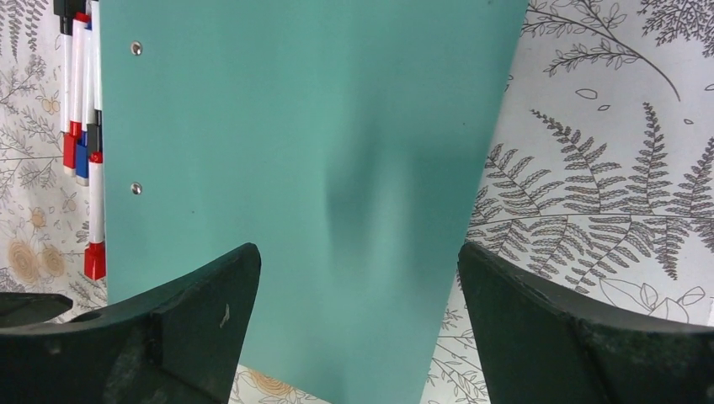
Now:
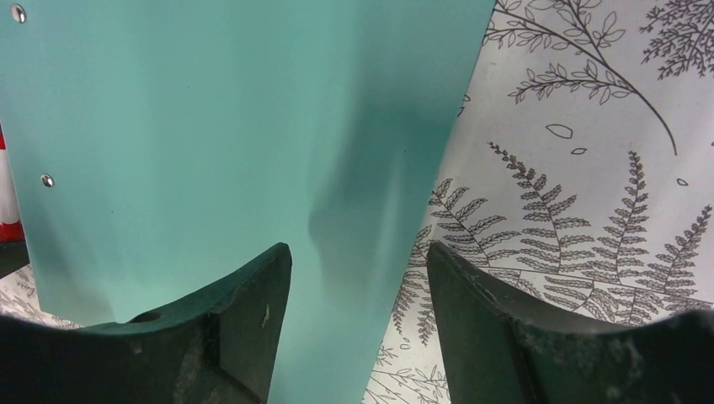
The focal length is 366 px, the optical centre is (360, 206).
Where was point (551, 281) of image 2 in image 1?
[594, 221]
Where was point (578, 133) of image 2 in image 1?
[602, 93]
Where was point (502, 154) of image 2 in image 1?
[542, 118]
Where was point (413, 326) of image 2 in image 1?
hidden
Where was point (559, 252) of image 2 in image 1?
[598, 194]
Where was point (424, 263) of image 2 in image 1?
[483, 223]
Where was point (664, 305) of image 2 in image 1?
[693, 227]
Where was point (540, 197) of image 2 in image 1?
[577, 149]
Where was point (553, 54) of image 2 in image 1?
[575, 37]
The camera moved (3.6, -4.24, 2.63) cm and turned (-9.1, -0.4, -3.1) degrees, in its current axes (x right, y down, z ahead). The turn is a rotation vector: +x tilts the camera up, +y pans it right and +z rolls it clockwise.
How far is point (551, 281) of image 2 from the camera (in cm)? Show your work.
Same point in image 1: (594, 221)
Lens distortion: small
Corrected for the turn = (594, 221) rotated by (9.1, 0.4, 3.1) degrees = (599, 175)
Parallax in y = 175 - 281 = -106 px
Pixels from centre = 175 - 206 = -31 px
Depth = (focal length * move down - pixels from centre * move ahead) / parallax = (366 * (-4.24) - (-31) * 2.63) / (-106) = (-1551.84 - (-81.53)) / (-106) = -1470.31 / (-106) = 13.9 cm
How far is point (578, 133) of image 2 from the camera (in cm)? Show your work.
Same point in image 1: (602, 93)
Lens distortion: small
Corrected for the turn = (602, 93) rotated by (9.1, 0.4, 3.1) degrees = (629, 39)
Parallax in y = 39 - 133 = -94 px
Pixels from centre = 39 - 206 = -167 px
Depth = (focal length * move down - pixels from centre * move ahead) / parallax = (366 * (-4.24) - (-167) * 2.63) / (-94) = (-1551.84 - (-439.21)) / (-94) = -1112.63 / (-94) = 11.8 cm
